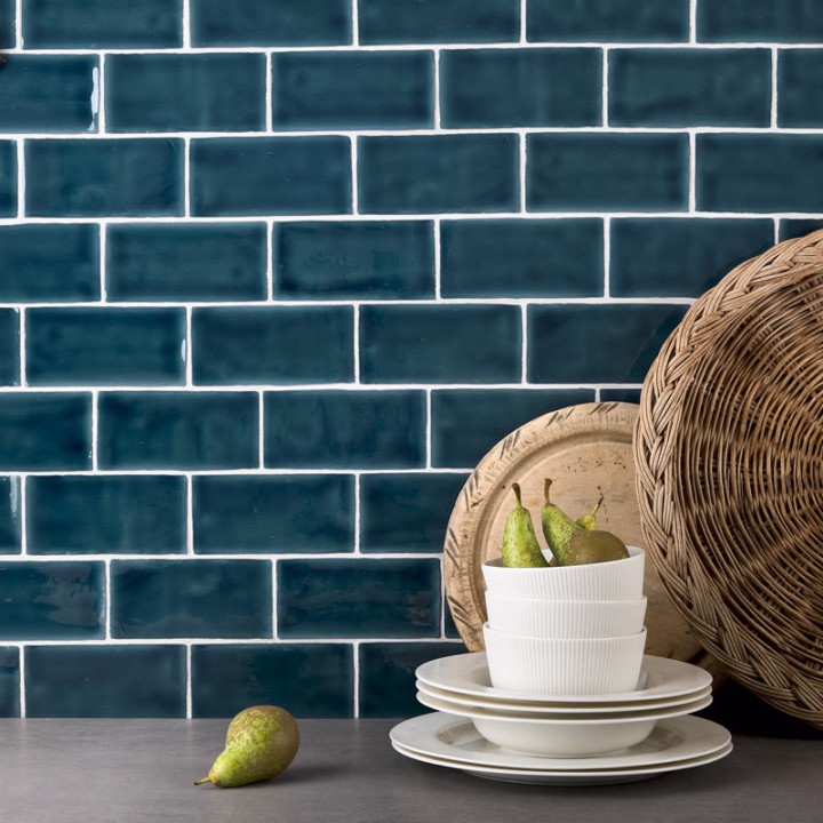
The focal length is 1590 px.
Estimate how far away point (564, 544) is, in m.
1.269
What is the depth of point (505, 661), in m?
1.258
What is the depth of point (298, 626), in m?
1.522
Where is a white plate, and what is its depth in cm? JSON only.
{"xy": [625, 762], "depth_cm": 122.9}
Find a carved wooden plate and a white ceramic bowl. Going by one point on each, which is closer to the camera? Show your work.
Carved wooden plate: at (576, 488), depth ~ 147.3 cm
White ceramic bowl: at (564, 729), depth ~ 123.4 cm
Depths: 123.4 < 147.3
Closer: white ceramic bowl
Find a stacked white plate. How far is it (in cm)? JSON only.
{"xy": [562, 726], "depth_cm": 123.1}
